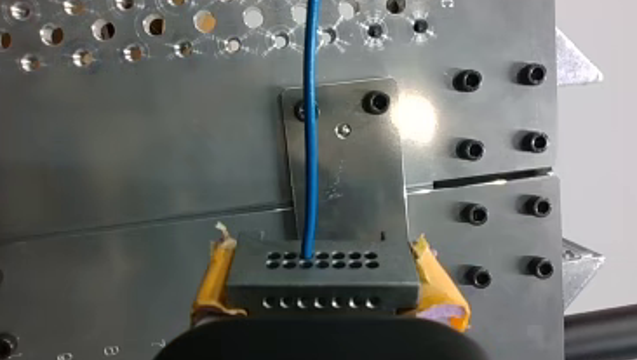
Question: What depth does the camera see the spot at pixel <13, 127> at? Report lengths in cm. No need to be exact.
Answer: about 21 cm

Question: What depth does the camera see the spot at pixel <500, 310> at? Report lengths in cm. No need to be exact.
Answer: about 25 cm

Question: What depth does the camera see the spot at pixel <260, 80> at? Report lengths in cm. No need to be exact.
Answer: about 22 cm

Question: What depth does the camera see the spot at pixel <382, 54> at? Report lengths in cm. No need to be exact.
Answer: about 23 cm

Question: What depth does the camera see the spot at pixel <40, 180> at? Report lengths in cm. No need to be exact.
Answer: about 22 cm

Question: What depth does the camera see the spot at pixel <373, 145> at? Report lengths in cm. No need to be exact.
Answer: about 23 cm

